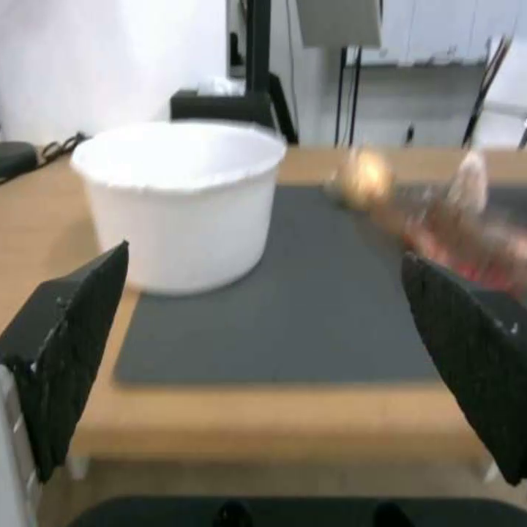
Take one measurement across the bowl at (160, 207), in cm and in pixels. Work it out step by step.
Actual size ≈ 18.3 cm
Endpoints: (90, 207), (271, 207)
Size in the image = 271 − 90 = 181 px
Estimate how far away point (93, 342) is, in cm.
10.4
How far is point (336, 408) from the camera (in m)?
0.261
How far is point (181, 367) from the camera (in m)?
0.291
